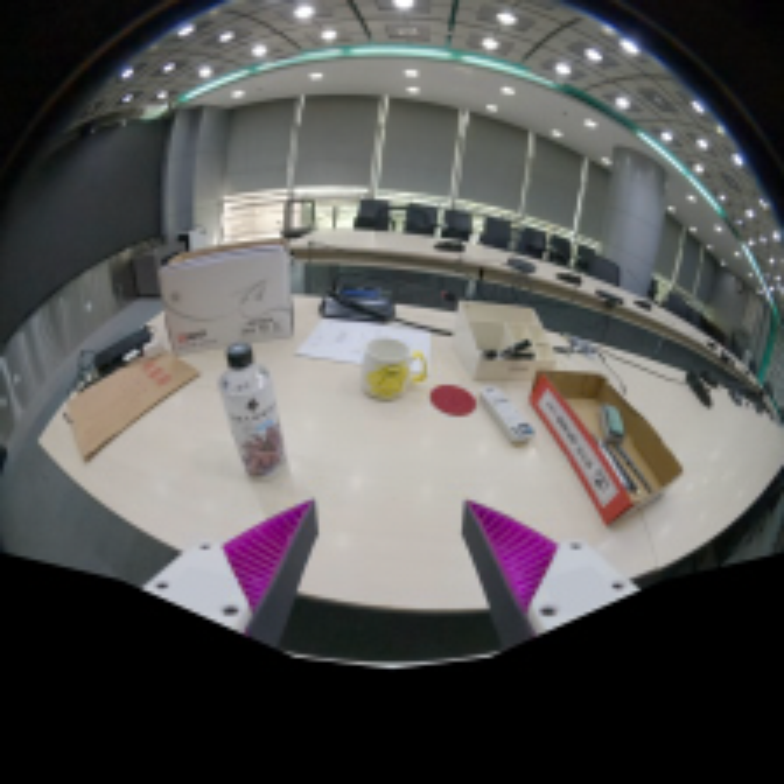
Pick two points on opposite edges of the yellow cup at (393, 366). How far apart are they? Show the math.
Physical size ~ 10.8 cm
Edges: (393, 341), (393, 397)
Size in pixels = 397 - 341 = 56 px
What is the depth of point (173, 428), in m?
0.45
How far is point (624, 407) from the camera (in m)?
0.57
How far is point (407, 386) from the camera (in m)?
0.63
